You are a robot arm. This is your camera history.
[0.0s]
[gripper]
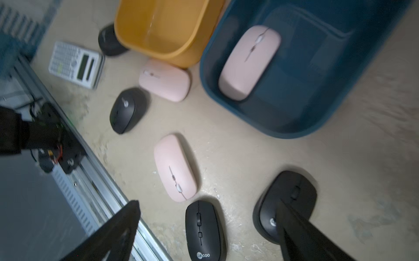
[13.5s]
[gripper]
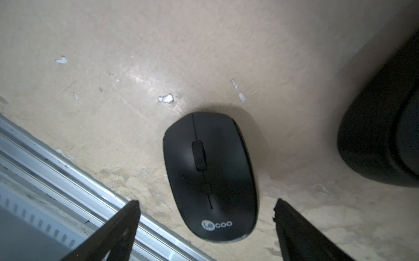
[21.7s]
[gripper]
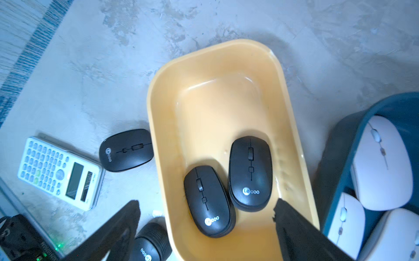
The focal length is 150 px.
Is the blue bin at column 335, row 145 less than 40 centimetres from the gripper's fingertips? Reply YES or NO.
YES
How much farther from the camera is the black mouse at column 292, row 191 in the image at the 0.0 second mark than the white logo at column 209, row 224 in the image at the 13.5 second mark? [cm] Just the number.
9.5
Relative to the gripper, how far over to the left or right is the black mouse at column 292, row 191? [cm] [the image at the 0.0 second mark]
11.2 to the right
